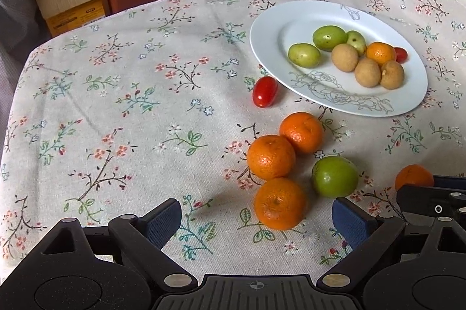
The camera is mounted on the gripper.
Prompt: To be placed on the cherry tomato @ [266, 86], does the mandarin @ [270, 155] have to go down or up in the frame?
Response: Up

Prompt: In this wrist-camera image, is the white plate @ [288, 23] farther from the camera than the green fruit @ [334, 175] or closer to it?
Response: Farther

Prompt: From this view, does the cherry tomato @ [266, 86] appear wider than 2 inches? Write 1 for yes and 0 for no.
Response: 0

